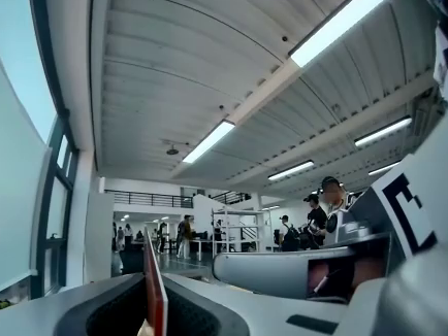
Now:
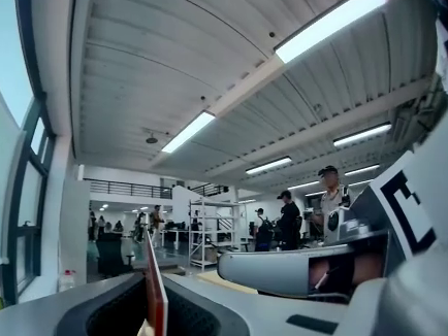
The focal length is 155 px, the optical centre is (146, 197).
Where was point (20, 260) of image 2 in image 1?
[47, 271]
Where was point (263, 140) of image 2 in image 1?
[284, 145]
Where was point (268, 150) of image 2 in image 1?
[290, 155]
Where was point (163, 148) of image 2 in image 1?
[184, 159]
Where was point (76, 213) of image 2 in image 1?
[100, 225]
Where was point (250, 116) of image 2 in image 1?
[269, 122]
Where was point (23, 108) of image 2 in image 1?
[47, 126]
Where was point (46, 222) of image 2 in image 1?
[72, 233]
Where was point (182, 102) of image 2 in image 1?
[201, 112]
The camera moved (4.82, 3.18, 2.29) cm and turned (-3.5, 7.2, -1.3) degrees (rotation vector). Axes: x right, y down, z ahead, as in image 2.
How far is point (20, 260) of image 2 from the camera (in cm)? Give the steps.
Same point in image 1: (47, 271)
Lens distortion: too large to triangulate
Depth ≈ 152.5 cm
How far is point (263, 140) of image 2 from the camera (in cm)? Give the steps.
Same point in image 1: (284, 145)
Lens distortion: too large to triangulate
Depth ≈ 269.8 cm
